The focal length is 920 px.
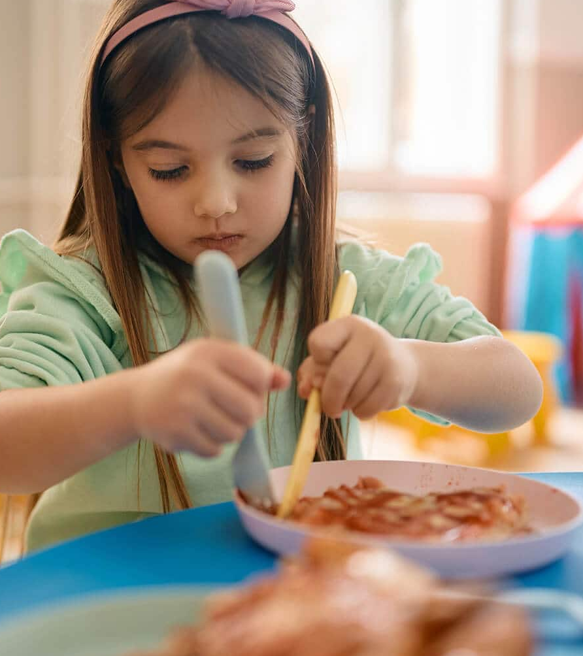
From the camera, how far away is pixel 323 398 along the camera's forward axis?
0.62 meters

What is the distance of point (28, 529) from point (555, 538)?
1.93ft

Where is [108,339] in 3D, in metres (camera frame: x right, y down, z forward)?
(-0.18, 0.01, 0.91)

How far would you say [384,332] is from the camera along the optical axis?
2.16 ft

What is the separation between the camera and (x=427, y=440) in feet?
8.72

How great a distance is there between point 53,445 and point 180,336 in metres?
0.34

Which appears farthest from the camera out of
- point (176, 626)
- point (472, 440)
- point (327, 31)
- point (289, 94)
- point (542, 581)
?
point (327, 31)

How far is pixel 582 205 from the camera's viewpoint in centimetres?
345

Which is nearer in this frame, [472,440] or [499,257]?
[472,440]

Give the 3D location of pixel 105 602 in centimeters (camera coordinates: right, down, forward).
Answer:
(-7, 11, 36)

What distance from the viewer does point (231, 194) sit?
31.8 inches

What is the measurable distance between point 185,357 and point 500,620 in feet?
0.90

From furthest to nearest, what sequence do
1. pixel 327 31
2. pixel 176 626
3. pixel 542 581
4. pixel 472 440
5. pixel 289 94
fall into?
pixel 327 31 → pixel 472 440 → pixel 289 94 → pixel 542 581 → pixel 176 626

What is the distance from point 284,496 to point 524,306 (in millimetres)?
3071

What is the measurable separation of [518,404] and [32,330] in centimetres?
44

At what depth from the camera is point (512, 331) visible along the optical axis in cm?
357

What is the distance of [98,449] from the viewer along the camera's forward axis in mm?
635

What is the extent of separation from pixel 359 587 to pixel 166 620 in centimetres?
11

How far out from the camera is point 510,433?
276 cm

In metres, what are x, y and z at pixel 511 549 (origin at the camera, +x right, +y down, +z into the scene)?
(0.11, 0.11, 0.46)

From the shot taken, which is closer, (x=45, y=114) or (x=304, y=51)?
(x=304, y=51)

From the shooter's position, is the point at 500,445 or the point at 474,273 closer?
the point at 500,445

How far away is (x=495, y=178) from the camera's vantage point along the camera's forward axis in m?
4.27
